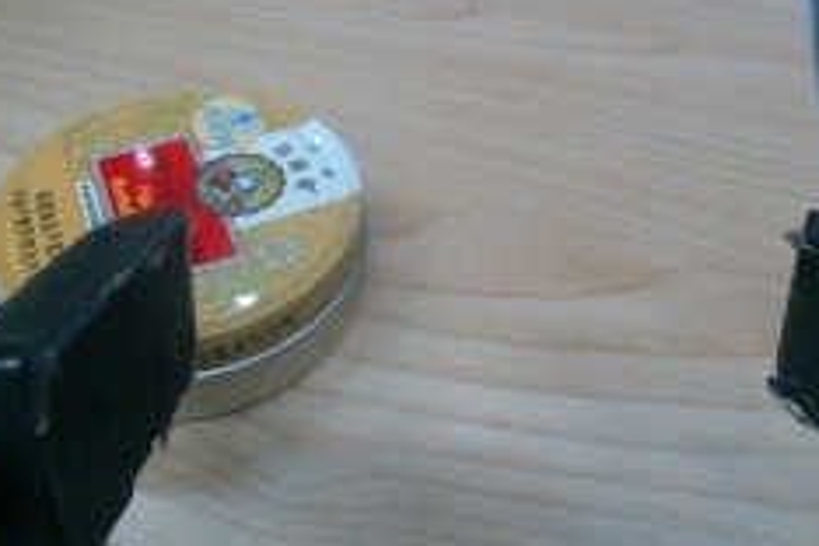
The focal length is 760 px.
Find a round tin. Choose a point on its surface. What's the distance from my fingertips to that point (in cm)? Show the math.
Where the fingertips would meet: pixel (471, 275), depth ~ 11.2 cm
Round tin: pixel (229, 155), depth ~ 15.2 cm
Ahead = object depth - fingertip depth = 15.2 - 11.2 = 4.0 cm
Right of the fingertips ~ -4.5 cm
Down from the fingertips ~ -2.1 cm
Distance = sqrt(ahead**2 + right**2 + down**2) = sqrt(4.0**2 + (-4.5)**2 + (-2.1)**2) = 6.4 cm
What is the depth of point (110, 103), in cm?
20.2
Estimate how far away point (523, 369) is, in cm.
14.6
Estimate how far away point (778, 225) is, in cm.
18.0
